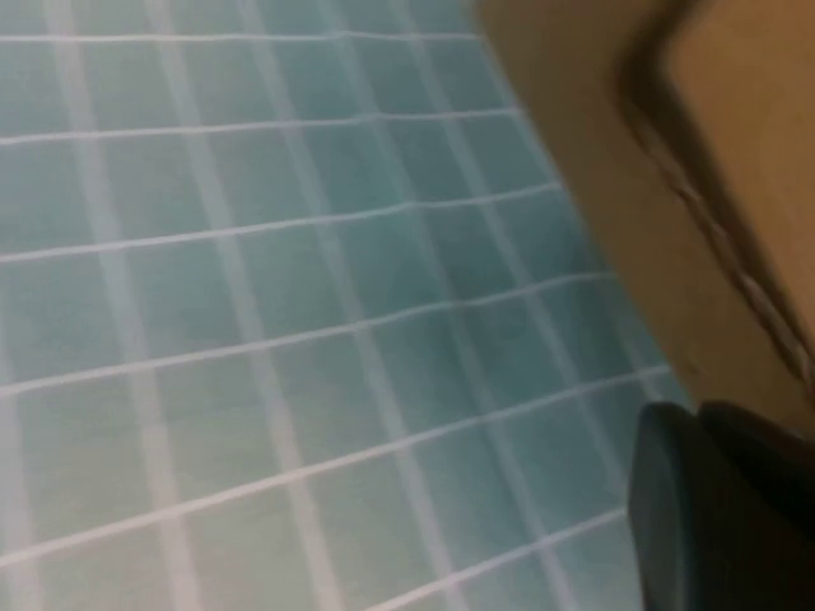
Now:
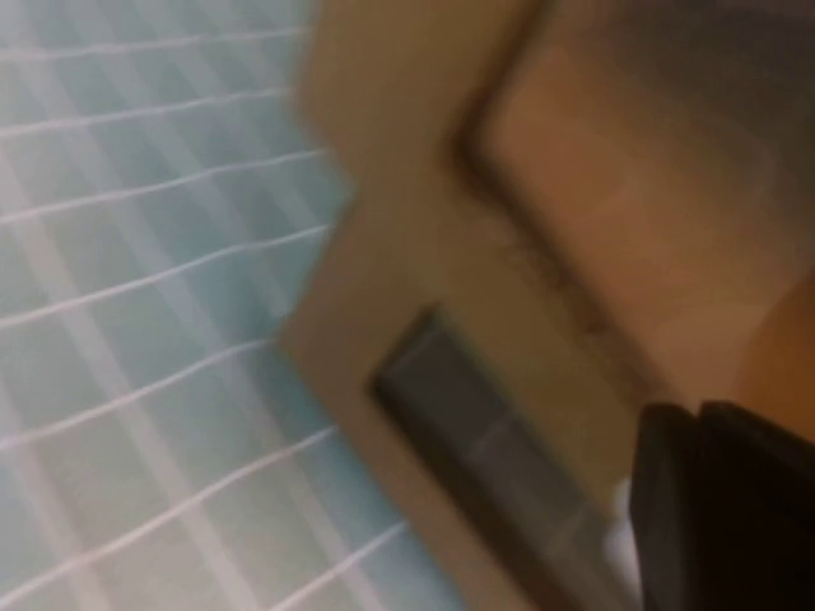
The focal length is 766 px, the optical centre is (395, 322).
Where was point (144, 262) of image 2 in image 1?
[493, 97]
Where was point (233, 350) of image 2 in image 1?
[557, 186]
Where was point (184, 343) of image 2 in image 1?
[519, 169]
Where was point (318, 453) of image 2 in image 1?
[619, 287]
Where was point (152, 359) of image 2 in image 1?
[495, 176]
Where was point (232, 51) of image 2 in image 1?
out of view
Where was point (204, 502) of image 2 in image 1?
[529, 296]
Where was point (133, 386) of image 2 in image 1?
[480, 193]
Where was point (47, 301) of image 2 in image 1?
[421, 109]
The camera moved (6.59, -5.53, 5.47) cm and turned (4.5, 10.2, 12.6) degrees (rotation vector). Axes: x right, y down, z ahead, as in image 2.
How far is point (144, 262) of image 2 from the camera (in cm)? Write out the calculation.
In image 1: (493, 97)
Lens distortion: small
Without the rotation = (493, 97) rotated by (-4.5, -10.2, -12.6) degrees = (313, 160)
Shift in x = 313 − 144 = 169 px
Pixels from centre = 313 − 395 = -82 px
Depth = (focal length × move right − pixels from centre × move ahead) / shift = (766 × 6.59 − (-82) × 5.47) / 169 = (5047.94 − (-448.54)) / 169 = 5496.48 / 169 = 32.5 cm
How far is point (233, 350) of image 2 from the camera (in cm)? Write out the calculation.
In image 1: (557, 186)
Lens distortion: small
Without the rotation = (557, 186) rotated by (-4.5, -10.2, -12.6) degrees = (392, 233)
Shift in x = 392 − 233 = 159 px
Pixels from centre = 392 − 395 = -3 px
Depth = (focal length × move right − pixels from centre × move ahead) / shift = (766 × 6.59 − (-3) × 5.47) / 159 = (5047.94 − (-16.41)) / 159 = 5064.35 / 159 = 31.9 cm
